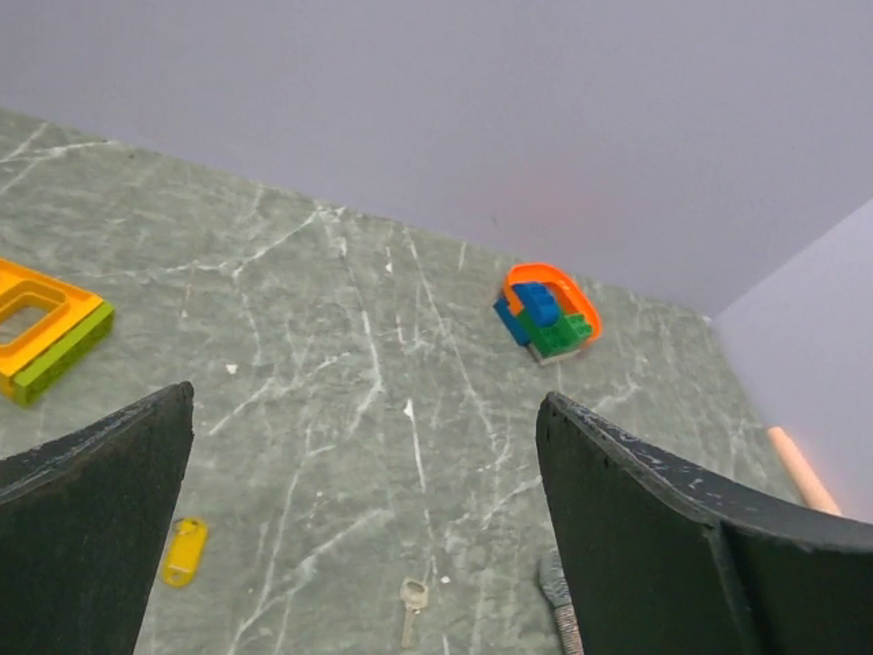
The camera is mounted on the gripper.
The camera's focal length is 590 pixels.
Where is the yellow key tag left-right relative to the gripper fingers, and how far? Measure in mm.
138 millimetres to the left.
How far must you still advance to be level with the yellow key tag? Measure in mm.
Roughly 53 millimetres.
